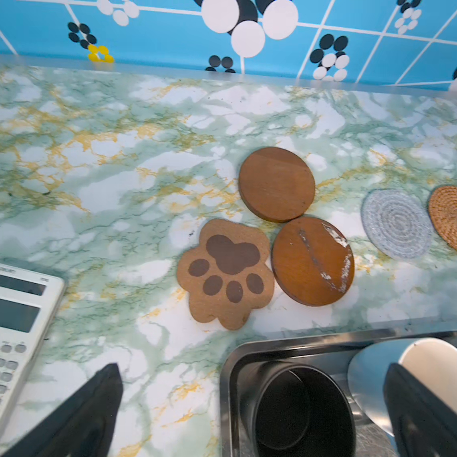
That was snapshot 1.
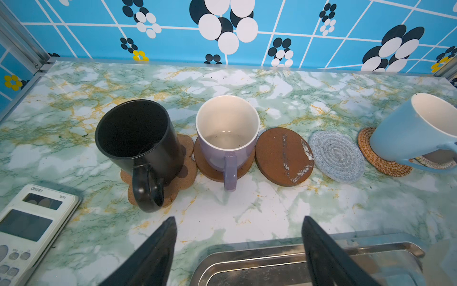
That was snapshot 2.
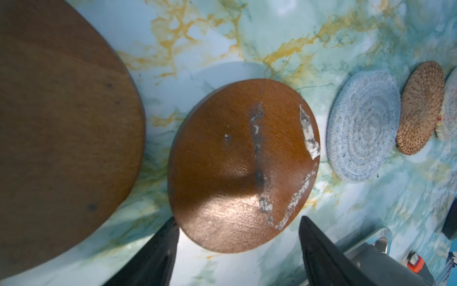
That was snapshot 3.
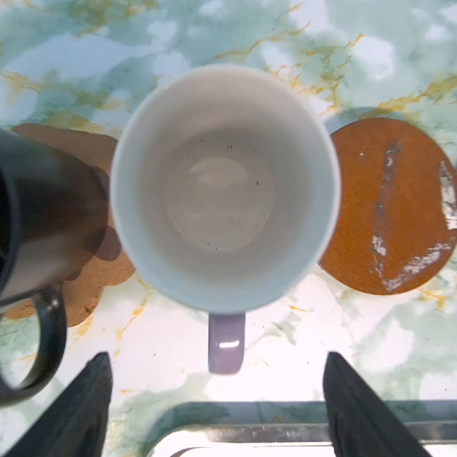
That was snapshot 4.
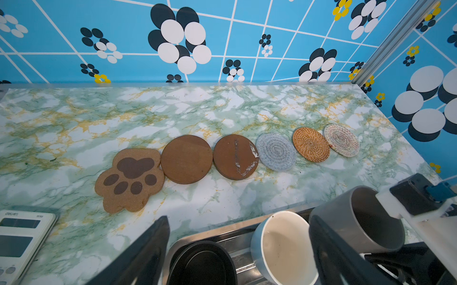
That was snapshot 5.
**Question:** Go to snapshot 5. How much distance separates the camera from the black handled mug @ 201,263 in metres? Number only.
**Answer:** 0.257

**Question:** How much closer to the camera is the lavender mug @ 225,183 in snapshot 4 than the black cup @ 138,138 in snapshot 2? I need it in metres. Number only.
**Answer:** 0.040

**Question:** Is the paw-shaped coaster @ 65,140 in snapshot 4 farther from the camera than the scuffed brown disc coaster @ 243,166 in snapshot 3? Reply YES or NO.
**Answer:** YES

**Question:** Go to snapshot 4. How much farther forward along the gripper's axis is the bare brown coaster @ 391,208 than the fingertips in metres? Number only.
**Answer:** 0.115

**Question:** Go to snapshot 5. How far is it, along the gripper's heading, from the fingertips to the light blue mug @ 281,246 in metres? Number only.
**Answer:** 0.107

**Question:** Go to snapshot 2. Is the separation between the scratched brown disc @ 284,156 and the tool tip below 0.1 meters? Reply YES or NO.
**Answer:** NO

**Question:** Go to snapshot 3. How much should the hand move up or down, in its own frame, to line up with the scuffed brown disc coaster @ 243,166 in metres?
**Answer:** up 0.028

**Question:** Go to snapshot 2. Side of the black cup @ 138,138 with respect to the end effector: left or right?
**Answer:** left

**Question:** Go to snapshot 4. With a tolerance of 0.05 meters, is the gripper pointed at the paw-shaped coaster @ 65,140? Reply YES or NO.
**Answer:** NO

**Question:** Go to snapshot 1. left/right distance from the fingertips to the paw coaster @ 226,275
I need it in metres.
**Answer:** left 0.025

